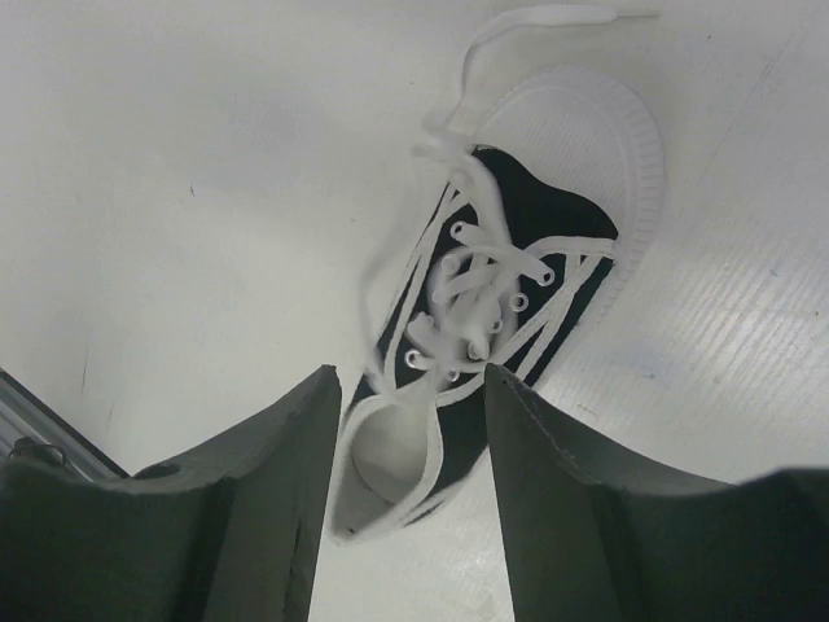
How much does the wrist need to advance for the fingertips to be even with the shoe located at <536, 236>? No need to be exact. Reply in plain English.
To be level with the shoe located at <536, 236>, the gripper must still advance 8 centimeters.

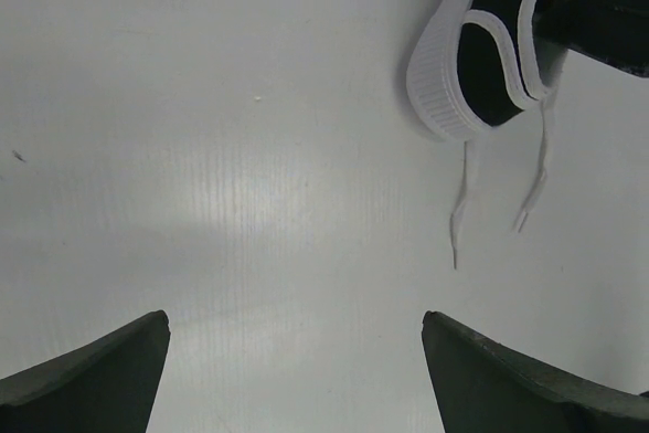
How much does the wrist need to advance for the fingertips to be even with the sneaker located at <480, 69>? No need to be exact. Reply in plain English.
To be level with the sneaker located at <480, 69>, the gripper must still advance 17 centimeters.

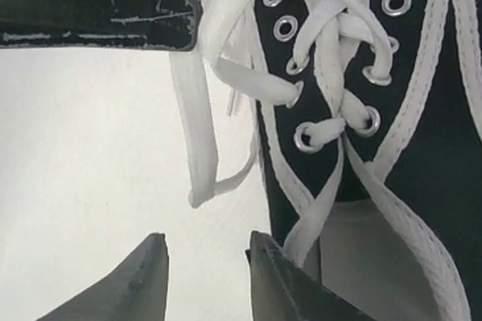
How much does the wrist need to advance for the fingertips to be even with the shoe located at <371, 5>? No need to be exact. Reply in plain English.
To be level with the shoe, the gripper must still advance 6 centimeters.

